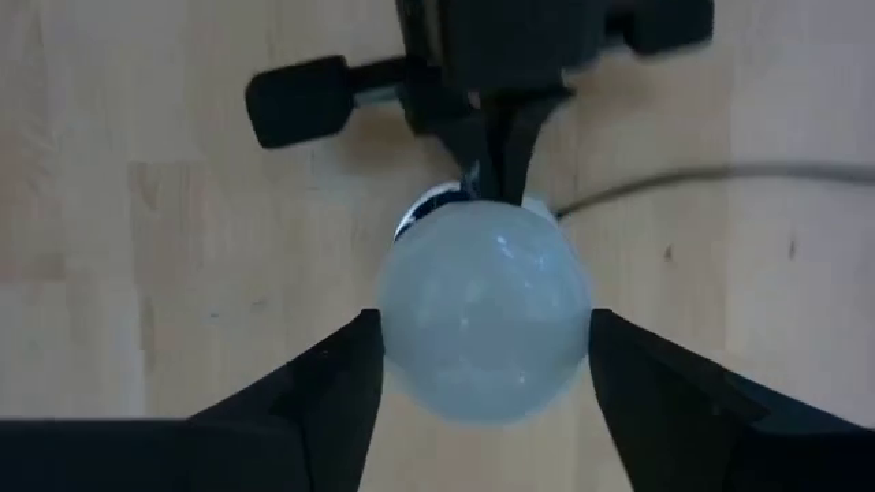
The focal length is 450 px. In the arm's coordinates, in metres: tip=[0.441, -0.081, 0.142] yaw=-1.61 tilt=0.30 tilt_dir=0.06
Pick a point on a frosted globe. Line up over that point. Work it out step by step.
Frosted globe: at (479, 325)
Spot straight below the gripper: (483, 324)
Offset right in the image ≈ -0.002 m
Offset up in the image ≈ 0.002 m
Image right, in the arm's axes = (cos(yaw), sin(yaw)) = (cos(-1.61), sin(-1.61)) = (-0.039, -0.999)
Image up, in the arm's axes = (-sin(yaw), cos(yaw)) = (0.999, -0.039)
Move = offset right · image right + offset up · image up = -0.002 · (-0.039, -0.999) + 0.002 · (0.999, -0.039) = (0.002, 0.002) m
Target = tip + move = (0.441, -0.081) + (0.002, 0.002) = (0.443, -0.079) m
Distance to move = √(0.002² + 0.002²) = 0.003 m
Lined up to begin with (within 0.02 m)? 0.003 < 0.02, so yes
